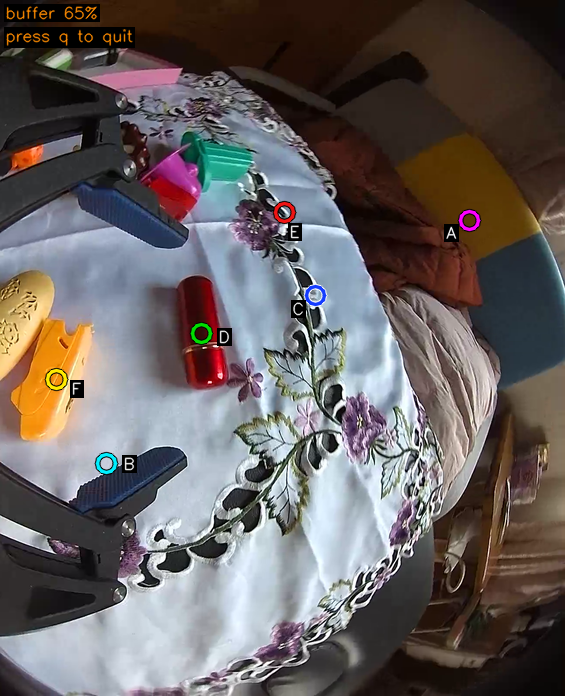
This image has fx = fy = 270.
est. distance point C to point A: 0.67 m
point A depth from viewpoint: 0.51 m
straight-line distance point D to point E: 0.18 m
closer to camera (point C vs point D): point D
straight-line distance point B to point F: 0.06 m
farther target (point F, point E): point E
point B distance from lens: 0.12 m
